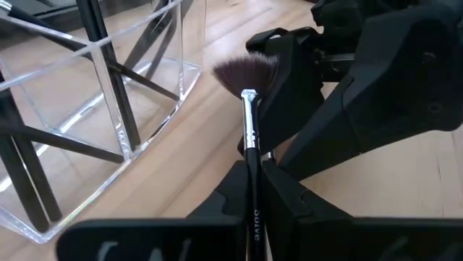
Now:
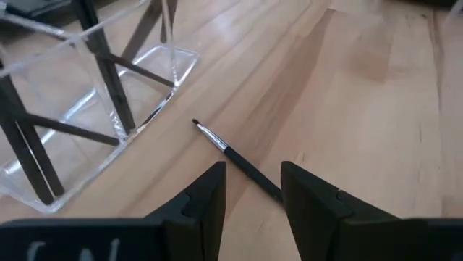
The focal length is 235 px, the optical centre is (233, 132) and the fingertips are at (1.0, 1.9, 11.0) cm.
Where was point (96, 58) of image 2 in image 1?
[107, 68]
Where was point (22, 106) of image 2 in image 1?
[19, 120]
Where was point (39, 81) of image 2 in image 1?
[36, 90]
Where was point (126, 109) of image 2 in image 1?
[131, 122]
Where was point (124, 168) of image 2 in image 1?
[127, 190]
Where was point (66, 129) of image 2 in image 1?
[66, 145]
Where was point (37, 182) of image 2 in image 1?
[31, 205]
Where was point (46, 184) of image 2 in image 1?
[42, 208]
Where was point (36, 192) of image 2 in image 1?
[29, 218]
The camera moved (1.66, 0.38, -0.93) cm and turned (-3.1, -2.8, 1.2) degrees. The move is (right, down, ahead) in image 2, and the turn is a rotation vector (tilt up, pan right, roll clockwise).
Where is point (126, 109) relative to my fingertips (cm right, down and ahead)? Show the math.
Match in image 1: (131, 122)
Lens distortion: small
Without the rotation = (131, 122) rotated by (3.1, 2.8, -1.2) degrees = (144, 112)
Parallax in x = 144 − 126 = 18 px
Pixels from centre = 144 − 233 = -89 px
Depth = (focal length × move right − pixels from centre × move ahead) ÷ parallax = (235 × 1.66 − (-89) × (-0.93)) ÷ 18 = (390.1 − 82.77) ÷ 18 = 307.33 ÷ 18 = 17.1 cm
Right of the camera = (x − centre x) × depth ÷ focal length = (126 − 233) × 17.1 ÷ 235 = -7.8 cm
Down from the camera = (y − centre y) × depth ÷ focal length = (109 − 132) × 17.1 ÷ 235 = -1.7 cm
Offset = (right, down, depth) − fingertips = (-7.8, -1.7, 17.1) − (1.0, 1.9, 11.0) = (-8.8, -3.6, 6.1) cm
Is that point where the fingertips would close? no
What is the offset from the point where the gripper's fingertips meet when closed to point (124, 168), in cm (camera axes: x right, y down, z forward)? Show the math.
Match in image 1: (127, 190)
Lens distortion: small
Without the rotation = (127, 190) rotated by (3.1, 2.8, -1.2) degrees = (143, 178)
Parallax in x = 143 − 124 = 19 px
Pixels from centre = 143 − 233 = -90 px
Depth = (focal length × move right − pixels from centre × move ahead) ÷ parallax = (235 × 1.66 − (-90) × (-0.93)) ÷ 19 = (390.1 − 83.7) ÷ 19 = 306.4 ÷ 19 = 16.1 cm
Right of the camera = (x − centre x) × depth ÷ focal length = (124 − 233) × 16.1 ÷ 235 = -7.5 cm
Down from the camera = (y − centre y) × depth ÷ focal length = (168 − 132) × 16.1 ÷ 235 = 2.5 cm
Offset = (right, down, depth) − fingertips = (-7.5, 2.5, 16.1) − (1.0, 1.9, 11.0) = (-8.5, 0.6, 5.1) cm
Is that point where the fingertips would close? no
